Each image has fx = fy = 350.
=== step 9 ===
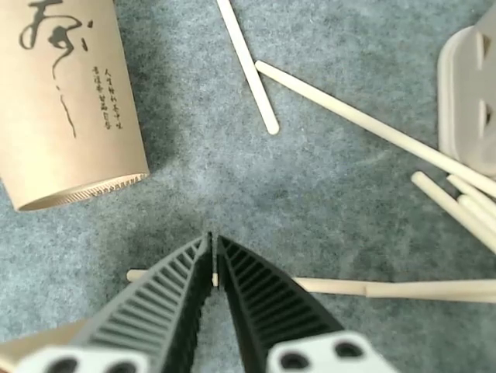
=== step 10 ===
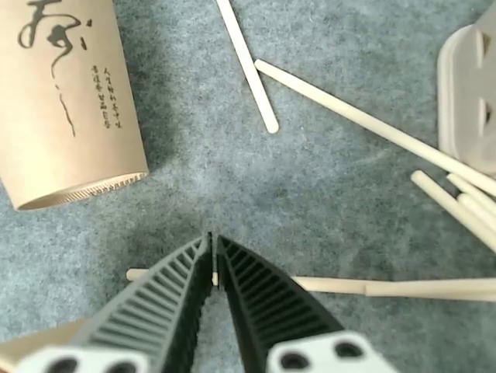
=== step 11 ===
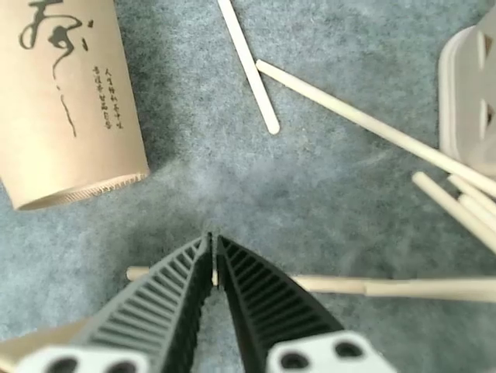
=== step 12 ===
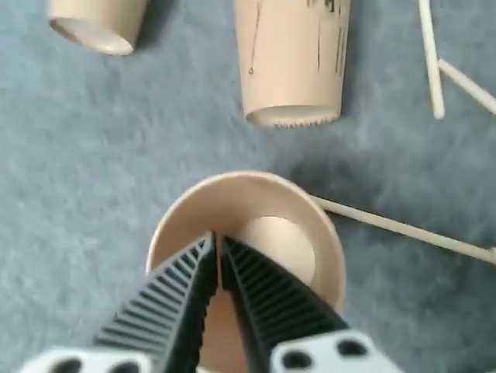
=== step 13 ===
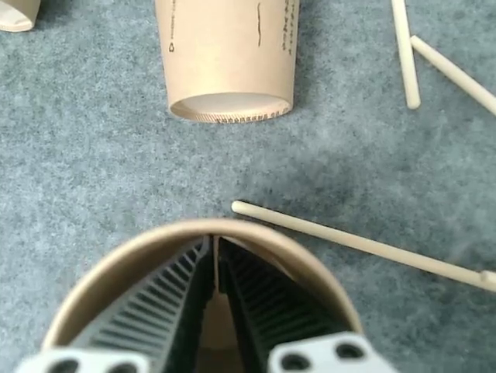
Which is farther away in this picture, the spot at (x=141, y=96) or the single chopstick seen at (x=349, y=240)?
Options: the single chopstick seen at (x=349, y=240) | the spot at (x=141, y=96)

the spot at (x=141, y=96)

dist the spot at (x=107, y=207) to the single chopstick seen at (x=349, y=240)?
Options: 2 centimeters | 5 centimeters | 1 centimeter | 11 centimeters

11 centimeters

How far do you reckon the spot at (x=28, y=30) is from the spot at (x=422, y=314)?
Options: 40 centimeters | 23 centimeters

23 centimeters

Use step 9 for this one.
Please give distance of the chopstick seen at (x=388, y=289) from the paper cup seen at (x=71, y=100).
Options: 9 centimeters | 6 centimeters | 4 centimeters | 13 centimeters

13 centimeters

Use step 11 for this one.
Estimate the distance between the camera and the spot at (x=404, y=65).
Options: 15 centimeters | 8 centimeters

15 centimeters

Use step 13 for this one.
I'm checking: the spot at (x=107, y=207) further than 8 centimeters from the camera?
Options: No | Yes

Yes

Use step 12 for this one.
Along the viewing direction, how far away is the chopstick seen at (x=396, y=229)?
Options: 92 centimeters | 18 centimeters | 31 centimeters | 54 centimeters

18 centimeters

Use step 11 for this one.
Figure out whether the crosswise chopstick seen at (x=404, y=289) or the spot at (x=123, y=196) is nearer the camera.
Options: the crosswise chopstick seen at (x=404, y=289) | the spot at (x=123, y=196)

the crosswise chopstick seen at (x=404, y=289)

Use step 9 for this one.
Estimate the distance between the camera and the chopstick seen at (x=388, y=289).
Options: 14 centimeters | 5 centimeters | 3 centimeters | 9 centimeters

14 centimeters

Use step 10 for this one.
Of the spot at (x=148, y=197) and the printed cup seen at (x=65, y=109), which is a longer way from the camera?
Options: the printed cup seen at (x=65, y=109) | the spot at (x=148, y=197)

the spot at (x=148, y=197)

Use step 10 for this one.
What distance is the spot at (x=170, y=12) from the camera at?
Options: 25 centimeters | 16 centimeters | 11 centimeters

16 centimeters

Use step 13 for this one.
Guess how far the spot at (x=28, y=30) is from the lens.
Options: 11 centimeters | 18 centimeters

18 centimeters

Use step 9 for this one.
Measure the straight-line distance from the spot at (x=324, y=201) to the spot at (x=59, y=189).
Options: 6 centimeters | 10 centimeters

10 centimeters

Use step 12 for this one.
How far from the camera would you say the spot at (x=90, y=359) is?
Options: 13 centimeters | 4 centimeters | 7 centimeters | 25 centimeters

7 centimeters

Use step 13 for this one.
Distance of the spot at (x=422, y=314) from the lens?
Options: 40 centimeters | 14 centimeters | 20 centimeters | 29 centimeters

14 centimeters

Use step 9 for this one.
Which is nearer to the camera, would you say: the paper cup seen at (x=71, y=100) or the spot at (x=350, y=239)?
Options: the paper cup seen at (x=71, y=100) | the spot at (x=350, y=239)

the paper cup seen at (x=71, y=100)

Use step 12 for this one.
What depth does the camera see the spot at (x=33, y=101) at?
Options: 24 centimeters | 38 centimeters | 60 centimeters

24 centimeters

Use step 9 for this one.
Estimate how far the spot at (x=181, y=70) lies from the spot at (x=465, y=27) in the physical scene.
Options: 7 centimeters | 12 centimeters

12 centimeters

